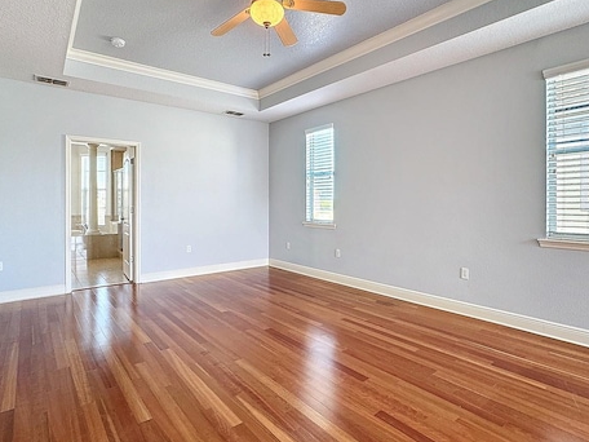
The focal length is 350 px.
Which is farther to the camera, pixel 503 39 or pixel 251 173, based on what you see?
pixel 251 173

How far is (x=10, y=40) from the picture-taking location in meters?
3.33

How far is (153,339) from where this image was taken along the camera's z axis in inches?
128

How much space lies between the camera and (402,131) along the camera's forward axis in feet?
14.3

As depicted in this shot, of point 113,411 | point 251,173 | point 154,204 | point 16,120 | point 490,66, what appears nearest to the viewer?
point 113,411

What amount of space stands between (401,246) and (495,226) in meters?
1.17

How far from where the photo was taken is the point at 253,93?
19.0 feet

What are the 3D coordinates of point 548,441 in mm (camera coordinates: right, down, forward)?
(1300, 1120, 1836)

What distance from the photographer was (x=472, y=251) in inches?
147

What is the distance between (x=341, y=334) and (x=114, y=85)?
416cm

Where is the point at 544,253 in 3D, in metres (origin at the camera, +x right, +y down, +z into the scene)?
(2.30, 0.29, 3.21)

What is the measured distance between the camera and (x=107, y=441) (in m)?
1.88

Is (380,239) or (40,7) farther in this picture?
(380,239)

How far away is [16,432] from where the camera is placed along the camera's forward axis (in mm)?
1970

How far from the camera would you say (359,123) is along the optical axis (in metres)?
4.91

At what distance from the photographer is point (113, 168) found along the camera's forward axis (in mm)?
9731

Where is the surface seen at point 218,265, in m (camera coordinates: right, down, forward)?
(-1.32, 0.76, 6.26)

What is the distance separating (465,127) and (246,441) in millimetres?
3513

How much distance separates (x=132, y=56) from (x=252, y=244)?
12.0 ft

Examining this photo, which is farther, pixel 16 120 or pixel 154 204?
pixel 154 204

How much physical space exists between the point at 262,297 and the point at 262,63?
305cm

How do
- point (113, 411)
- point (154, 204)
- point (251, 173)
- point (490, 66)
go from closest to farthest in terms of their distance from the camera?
point (113, 411)
point (490, 66)
point (154, 204)
point (251, 173)

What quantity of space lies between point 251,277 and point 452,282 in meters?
3.12
